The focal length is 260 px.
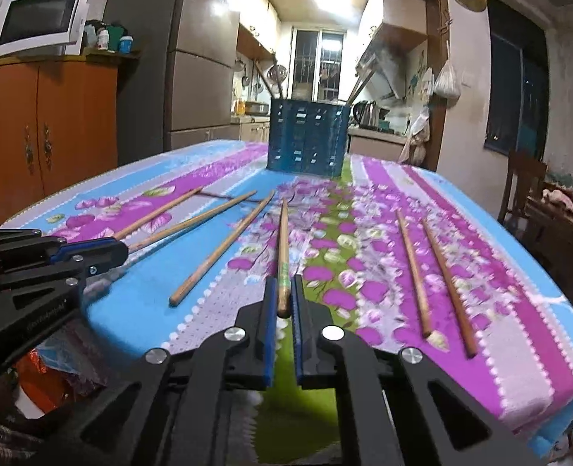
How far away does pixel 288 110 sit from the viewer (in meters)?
0.42

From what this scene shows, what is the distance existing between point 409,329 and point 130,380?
0.16 metres

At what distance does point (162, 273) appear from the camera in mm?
177

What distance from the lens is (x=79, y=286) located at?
0.303 ft

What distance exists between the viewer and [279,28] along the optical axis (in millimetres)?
2730

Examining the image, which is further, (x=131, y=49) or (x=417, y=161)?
(x=417, y=161)

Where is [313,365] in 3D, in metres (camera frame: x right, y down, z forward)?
(0.008, 0.039, 0.068)

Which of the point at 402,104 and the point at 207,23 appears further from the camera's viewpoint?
the point at 402,104

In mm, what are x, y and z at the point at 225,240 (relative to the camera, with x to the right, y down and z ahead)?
(-55, 7, 223)

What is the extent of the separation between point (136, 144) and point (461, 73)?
6.266ft

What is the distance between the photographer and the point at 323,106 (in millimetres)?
403

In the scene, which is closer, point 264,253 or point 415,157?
point 264,253

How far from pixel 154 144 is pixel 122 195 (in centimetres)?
77.9

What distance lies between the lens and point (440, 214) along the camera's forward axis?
0.35 metres

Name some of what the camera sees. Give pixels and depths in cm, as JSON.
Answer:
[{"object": "steel fridge", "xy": [184, 54], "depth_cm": 79.9}]

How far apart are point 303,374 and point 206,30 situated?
1321 millimetres

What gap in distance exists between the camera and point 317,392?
4.18 inches

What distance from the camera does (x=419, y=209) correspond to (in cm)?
36.3
